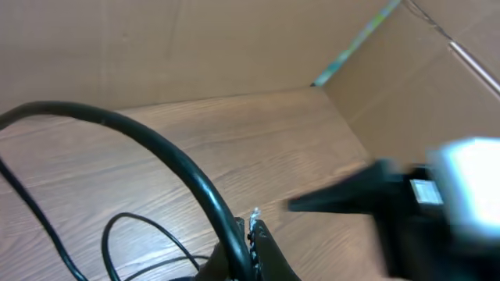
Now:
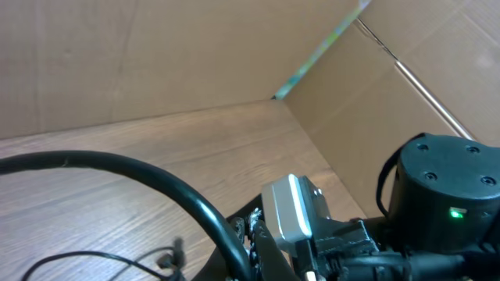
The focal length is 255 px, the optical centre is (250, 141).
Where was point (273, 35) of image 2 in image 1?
[312, 18]
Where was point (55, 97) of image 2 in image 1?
[113, 78]
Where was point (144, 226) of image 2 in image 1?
[184, 197]
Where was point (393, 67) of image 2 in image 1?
[446, 48]
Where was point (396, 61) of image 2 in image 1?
[450, 41]
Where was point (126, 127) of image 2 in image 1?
[171, 108]
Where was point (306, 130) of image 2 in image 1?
[346, 118]
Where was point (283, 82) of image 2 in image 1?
[323, 68]
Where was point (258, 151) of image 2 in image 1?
[295, 136]
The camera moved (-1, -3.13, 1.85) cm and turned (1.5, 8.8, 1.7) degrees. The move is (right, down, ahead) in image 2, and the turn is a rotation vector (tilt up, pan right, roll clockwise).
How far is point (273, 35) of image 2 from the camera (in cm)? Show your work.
Same point in image 1: (312, 18)
Lens distortion: small
Without the rotation = (312, 18) rotated by (-1.5, -8.8, -1.7) degrees = (268, 28)
Shift in y = 28 − 35 = -7 px, too small to triangulate
Estimated depth ≈ 74.3 cm
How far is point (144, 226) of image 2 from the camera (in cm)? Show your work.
Same point in image 1: (184, 197)
Lens distortion: small
Without the rotation = (184, 197) rotated by (-1.5, -8.8, -1.7) degrees = (141, 210)
Shift in y = 210 − 226 = -16 px
Pixels from centre = 210 − 141 = 69 px
Depth = (focal length × move down − pixels from centre × move ahead) / shift = (255 × (-3.13) − 69 × 1.85) / (-16) = (-798.15 − 127.65) / (-16) = -925.8 / (-16) = 57.9 cm
